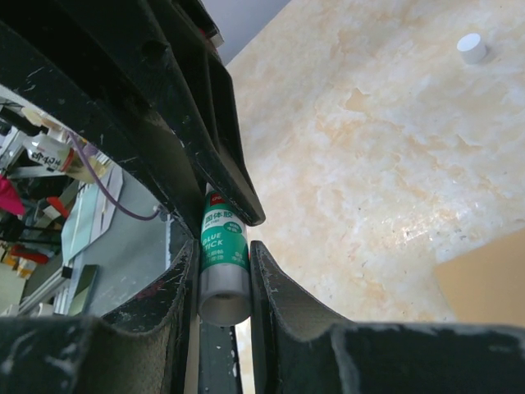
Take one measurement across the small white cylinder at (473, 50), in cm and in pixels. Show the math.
Physical size: about 2.7 cm
Edges: (465, 35), (479, 60)
Apparent size = sqrt((479 - 465)^2 + (60 - 35)^2) = 29 px
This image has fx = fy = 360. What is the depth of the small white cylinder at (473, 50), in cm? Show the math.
Distance from the camera = focal length * physical size / apparent size = 360 * 2.7 / 29 = 33.5 cm
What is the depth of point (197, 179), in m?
0.17
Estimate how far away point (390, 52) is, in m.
0.42
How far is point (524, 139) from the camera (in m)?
0.28
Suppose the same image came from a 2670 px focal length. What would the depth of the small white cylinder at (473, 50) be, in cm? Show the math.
Distance from the camera = focal length * physical size / apparent size = 2670 * 2.7 / 29 = 248.6 cm
